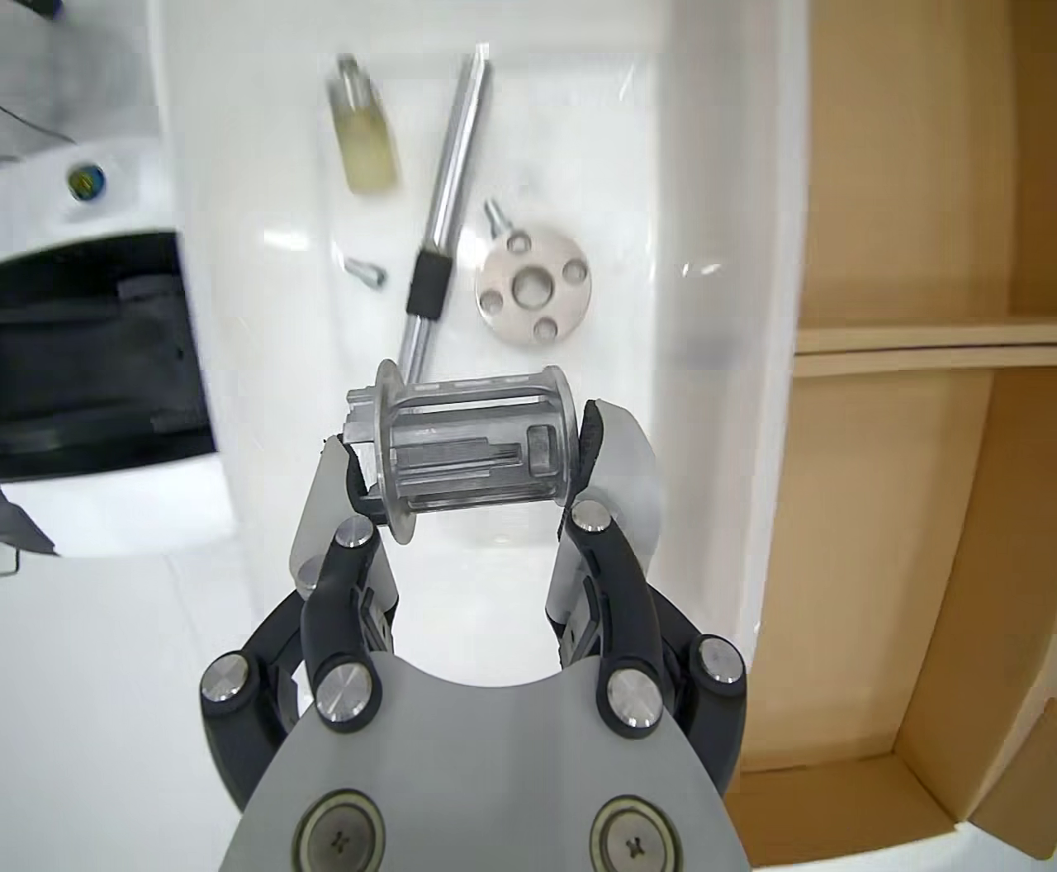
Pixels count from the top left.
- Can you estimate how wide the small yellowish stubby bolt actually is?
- about 25mm
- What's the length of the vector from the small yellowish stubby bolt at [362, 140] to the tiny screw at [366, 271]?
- about 60mm
